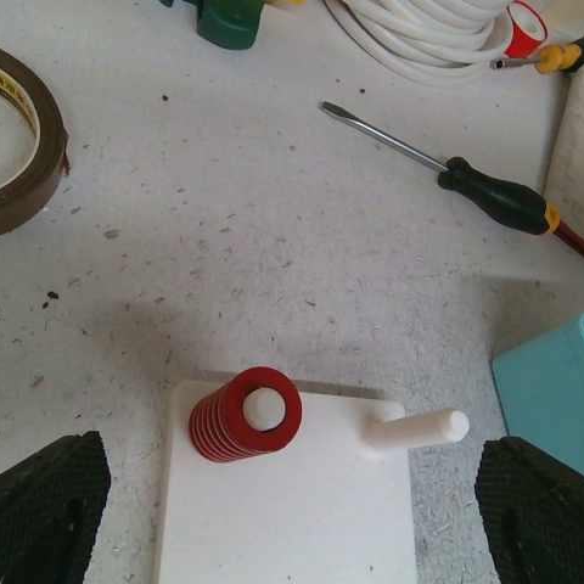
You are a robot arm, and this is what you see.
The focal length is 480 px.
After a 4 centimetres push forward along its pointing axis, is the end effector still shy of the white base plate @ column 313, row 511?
Yes
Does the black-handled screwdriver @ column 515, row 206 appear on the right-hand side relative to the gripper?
Yes
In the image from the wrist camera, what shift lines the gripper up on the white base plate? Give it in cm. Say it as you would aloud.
Right one centimetre, then down ten centimetres
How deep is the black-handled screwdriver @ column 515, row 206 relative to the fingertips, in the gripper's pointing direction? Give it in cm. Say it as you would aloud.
Twenty-seven centimetres
